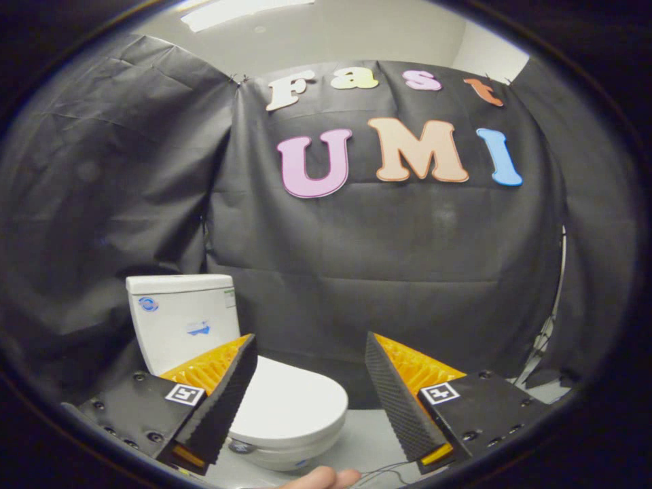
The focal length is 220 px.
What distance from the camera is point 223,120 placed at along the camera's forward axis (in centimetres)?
87.3

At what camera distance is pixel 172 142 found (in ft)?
2.24

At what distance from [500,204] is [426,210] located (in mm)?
308

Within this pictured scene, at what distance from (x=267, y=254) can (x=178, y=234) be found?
1.235ft

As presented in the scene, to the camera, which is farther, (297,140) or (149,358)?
(297,140)

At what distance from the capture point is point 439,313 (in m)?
0.64

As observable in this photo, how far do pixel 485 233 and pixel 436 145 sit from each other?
0.40 m

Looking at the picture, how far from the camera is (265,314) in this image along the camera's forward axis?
817mm

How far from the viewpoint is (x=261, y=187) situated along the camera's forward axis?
857mm

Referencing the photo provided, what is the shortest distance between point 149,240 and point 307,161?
26.54 inches

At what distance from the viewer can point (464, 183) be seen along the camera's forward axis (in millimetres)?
642

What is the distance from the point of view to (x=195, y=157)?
0.77 m

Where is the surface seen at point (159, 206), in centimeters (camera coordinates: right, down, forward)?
(-62.3, -17.6, 66.0)

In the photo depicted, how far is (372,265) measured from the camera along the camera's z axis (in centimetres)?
71.4

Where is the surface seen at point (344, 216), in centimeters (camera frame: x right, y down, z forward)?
(6.4, -10.7, 74.9)

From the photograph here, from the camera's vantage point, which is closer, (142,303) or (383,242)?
(142,303)

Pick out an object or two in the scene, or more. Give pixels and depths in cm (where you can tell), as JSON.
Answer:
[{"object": "toilet lid", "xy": [291, 405]}, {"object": "black cloth wall", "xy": [393, 272], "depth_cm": 69.4}]

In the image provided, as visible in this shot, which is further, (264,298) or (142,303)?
(264,298)
